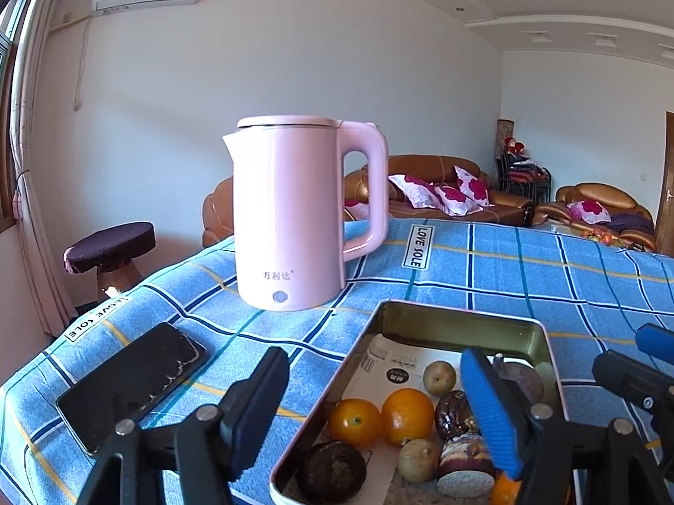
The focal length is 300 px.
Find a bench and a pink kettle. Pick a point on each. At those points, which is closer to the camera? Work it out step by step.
Bench: pixel (555, 281), depth ~ 37.8 cm
Pink kettle: pixel (302, 216), depth ~ 31.4 cm
Compare the depths: 31.4 < 37.8
Closer to the camera: pink kettle
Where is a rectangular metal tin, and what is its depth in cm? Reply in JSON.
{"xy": [457, 324], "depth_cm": 26.2}
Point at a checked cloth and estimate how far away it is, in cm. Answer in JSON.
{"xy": [531, 271], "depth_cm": 39.6}
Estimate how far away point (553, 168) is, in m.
3.573
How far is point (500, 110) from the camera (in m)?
3.929
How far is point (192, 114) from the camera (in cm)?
159.9
